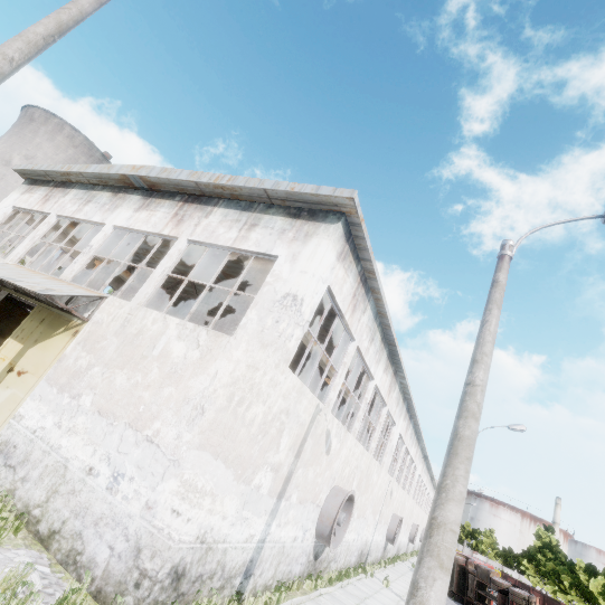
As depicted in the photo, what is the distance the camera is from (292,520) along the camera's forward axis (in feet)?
38.3

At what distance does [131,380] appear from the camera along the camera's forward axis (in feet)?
31.1

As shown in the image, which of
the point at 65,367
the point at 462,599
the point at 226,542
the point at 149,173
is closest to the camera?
the point at 226,542

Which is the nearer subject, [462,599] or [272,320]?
[272,320]

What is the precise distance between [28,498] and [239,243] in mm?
7891

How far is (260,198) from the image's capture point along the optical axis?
1157cm

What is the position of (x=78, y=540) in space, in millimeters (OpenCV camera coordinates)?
(-4481, 4767, 7717)

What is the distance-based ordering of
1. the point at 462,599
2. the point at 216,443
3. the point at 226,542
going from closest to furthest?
the point at 216,443 → the point at 226,542 → the point at 462,599

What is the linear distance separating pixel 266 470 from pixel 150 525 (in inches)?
116

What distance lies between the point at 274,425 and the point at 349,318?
4.50 m

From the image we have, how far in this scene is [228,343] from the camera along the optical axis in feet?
29.7

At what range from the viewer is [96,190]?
52.1ft

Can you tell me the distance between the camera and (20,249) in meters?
15.2

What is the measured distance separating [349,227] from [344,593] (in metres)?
15.0

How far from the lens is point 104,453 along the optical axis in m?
8.60

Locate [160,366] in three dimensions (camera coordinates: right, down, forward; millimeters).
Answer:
(-3597, 1595, 9406)

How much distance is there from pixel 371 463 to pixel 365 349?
8.33 metres

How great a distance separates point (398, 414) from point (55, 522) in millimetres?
18789

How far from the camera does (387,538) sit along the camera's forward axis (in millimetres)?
27969

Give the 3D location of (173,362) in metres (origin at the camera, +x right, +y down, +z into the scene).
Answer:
(-3.23, 1.50, 9.32)

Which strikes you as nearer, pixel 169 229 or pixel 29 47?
pixel 29 47

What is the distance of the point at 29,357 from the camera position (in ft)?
37.0

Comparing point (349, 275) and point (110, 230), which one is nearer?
point (349, 275)
